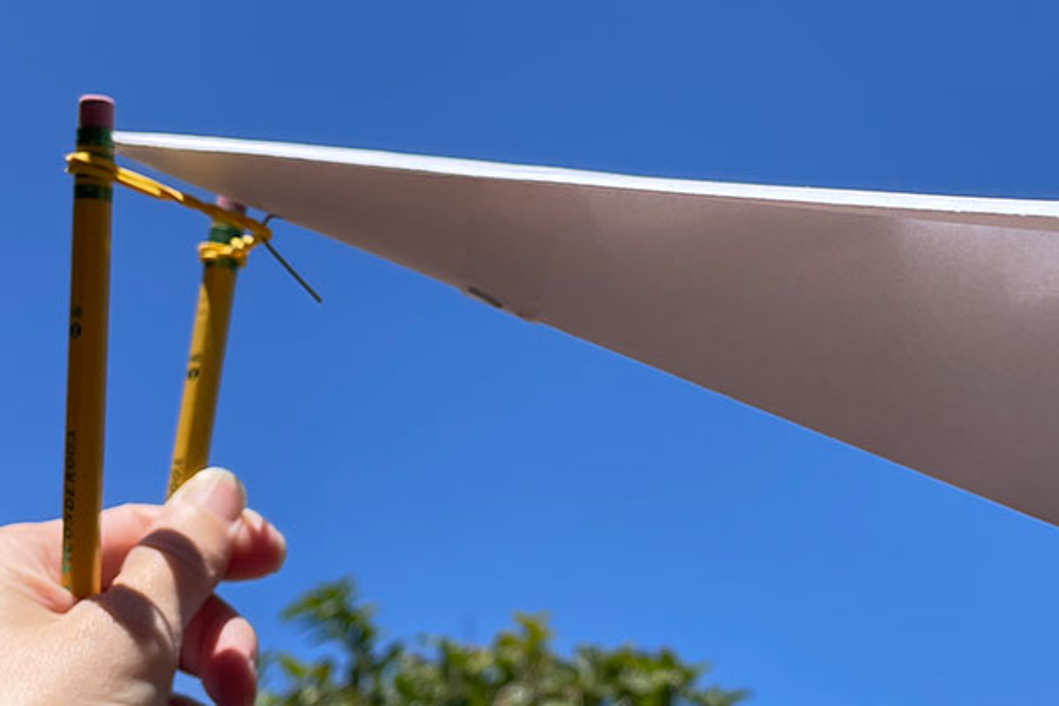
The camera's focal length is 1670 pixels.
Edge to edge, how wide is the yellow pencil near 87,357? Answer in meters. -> about 0.007 metres
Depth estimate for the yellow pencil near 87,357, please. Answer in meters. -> about 0.342 metres
